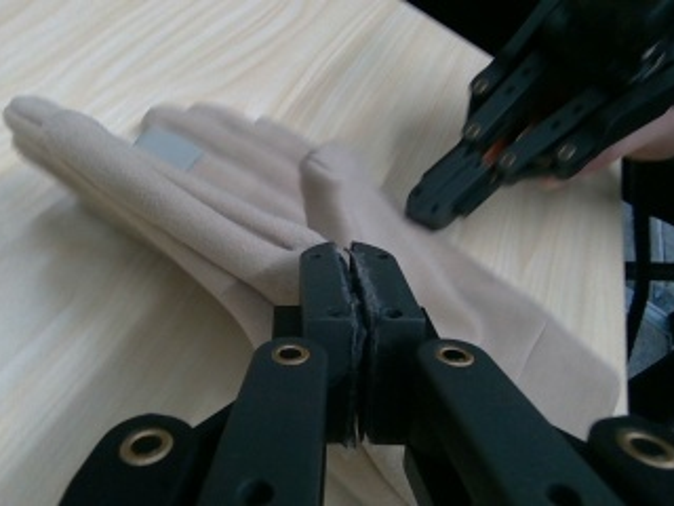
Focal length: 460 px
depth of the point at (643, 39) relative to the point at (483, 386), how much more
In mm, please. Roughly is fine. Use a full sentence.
The depth of the point at (643, 39) minus the depth of the point at (483, 386) comes out to 119 millimetres.
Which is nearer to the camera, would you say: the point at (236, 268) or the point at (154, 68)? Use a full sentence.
Weighing the point at (236, 268) against the point at (154, 68) for camera distance, the nearer is the point at (236, 268).
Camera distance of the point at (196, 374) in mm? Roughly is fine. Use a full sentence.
The camera is separated from the point at (196, 374) by 156 millimetres.
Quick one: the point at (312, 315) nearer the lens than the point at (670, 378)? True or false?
True.
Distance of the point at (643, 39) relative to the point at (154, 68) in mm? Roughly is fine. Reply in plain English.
Straight-line distance, the point at (154, 68) to the point at (643, 39): 215 millimetres.
